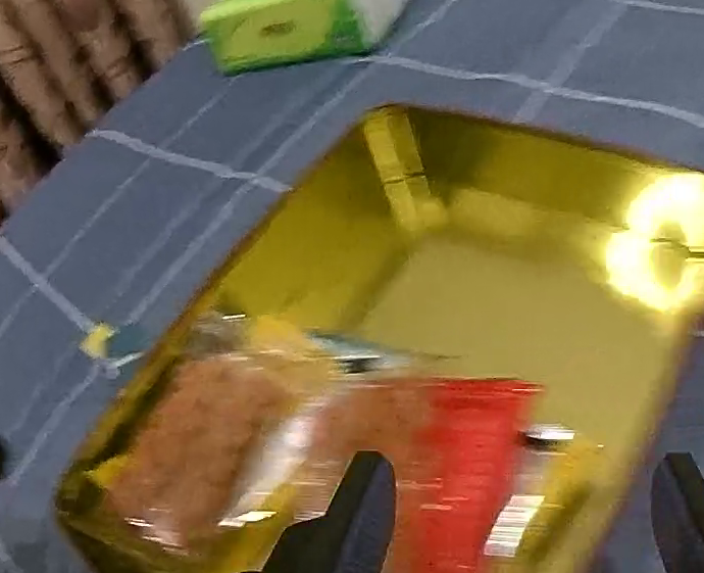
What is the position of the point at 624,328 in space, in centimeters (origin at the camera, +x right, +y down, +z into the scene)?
(10.6, 1.6, 22.9)

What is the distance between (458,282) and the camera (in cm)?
27.2

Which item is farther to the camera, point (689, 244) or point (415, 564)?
point (689, 244)

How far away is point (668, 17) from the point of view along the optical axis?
35.4cm

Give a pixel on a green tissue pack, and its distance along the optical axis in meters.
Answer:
(301, 16), 0.420 meters

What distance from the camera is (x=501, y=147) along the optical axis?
0.879ft

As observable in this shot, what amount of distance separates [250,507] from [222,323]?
0.081m

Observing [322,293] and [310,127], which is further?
[310,127]

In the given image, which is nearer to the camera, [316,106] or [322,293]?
[322,293]

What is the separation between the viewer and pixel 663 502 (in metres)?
0.096

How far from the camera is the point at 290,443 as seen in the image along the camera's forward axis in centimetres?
20.8

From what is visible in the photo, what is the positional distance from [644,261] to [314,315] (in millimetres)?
148

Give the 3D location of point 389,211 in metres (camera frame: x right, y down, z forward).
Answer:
(0.018, -0.037, 0.313)

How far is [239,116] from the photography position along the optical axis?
17.10 inches

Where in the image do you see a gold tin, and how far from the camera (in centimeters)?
[525, 267], 26.5 centimeters

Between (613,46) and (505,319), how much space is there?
21.4 cm

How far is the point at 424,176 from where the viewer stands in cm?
31.9

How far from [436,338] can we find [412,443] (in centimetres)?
8.1

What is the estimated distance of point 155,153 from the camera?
447mm
